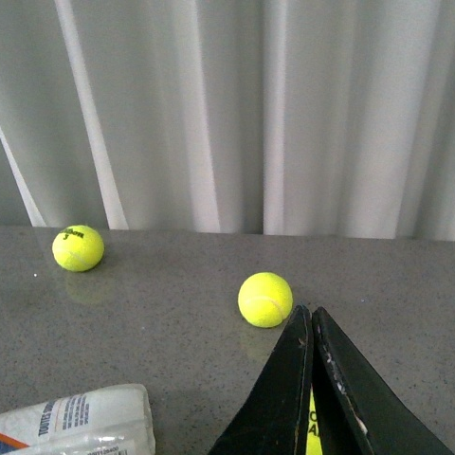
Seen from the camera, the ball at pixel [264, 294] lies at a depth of 45.2 centimetres.
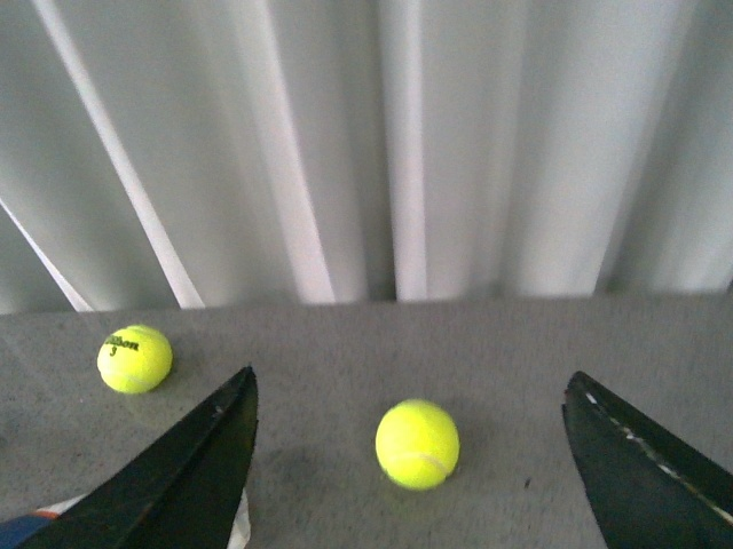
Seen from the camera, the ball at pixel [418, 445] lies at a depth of 34.9 centimetres.
